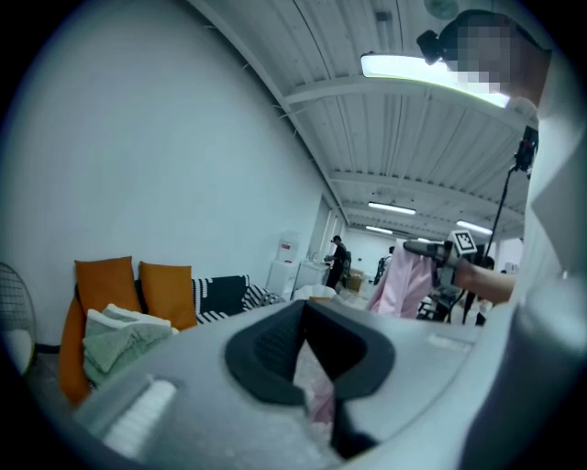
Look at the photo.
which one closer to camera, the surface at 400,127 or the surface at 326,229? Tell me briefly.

The surface at 400,127 is in front.

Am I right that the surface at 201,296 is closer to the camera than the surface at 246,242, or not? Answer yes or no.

Yes

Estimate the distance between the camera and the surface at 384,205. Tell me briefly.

Looks like 10.0 ft.

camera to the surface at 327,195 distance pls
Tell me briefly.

Its depth is about 11.9 ft.

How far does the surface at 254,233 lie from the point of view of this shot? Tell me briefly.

The camera is 5.3 ft from the surface at 254,233.

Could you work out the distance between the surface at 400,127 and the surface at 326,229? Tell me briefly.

About 12.0 ft.

